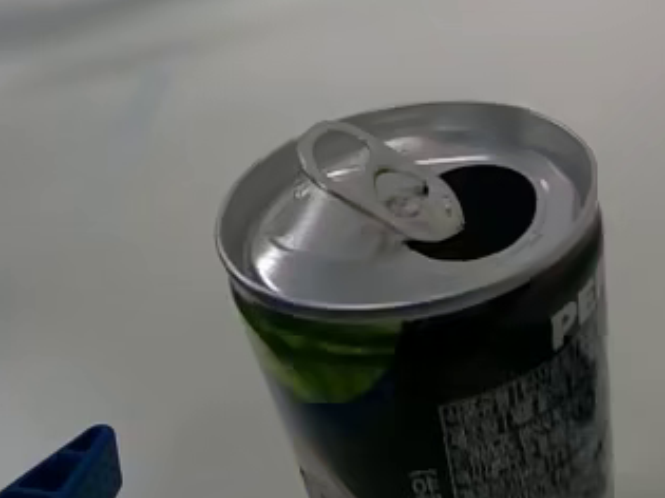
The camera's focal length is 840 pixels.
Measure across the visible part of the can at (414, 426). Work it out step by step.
Physical span: about 4.6 cm
Opposite edges: (287, 433), (608, 416)
Span in the image = sqrt((608 - 287)^2 + (433 - 416)^2) = 321 px
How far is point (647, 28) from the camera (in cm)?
42.4
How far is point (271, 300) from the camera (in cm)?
9.7
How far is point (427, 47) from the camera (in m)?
0.445
